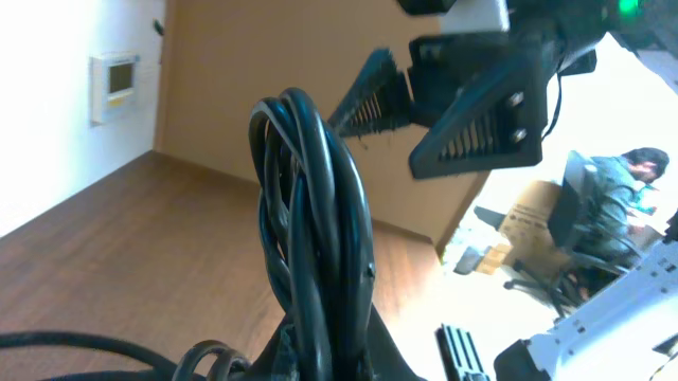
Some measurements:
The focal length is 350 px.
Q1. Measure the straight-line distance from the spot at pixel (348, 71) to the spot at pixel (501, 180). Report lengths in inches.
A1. 81.4 in.

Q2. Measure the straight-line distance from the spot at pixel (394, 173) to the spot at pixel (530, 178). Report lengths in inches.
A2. 77.4 in.

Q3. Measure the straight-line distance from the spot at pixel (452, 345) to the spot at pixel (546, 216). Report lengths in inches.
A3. 91.9 in.

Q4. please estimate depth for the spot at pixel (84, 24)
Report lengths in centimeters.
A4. 55.7 cm.

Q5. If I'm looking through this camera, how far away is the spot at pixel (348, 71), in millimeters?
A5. 805 mm.

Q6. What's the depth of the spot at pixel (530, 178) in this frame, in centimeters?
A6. 244.4 cm.

